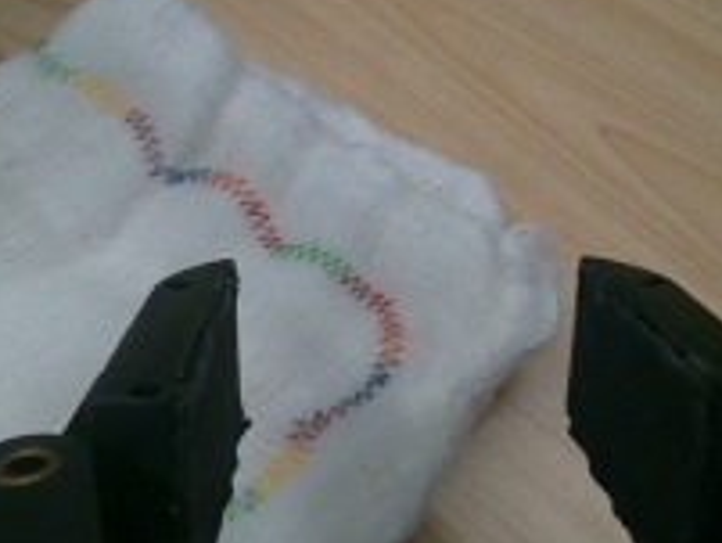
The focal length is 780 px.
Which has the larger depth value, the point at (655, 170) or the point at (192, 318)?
the point at (655, 170)
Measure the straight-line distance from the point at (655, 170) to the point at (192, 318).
roughly 135 millimeters
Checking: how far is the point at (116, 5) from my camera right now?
roughly 159 millimeters
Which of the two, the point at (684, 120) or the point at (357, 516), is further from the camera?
the point at (684, 120)
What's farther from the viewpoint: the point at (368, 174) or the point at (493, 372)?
the point at (368, 174)
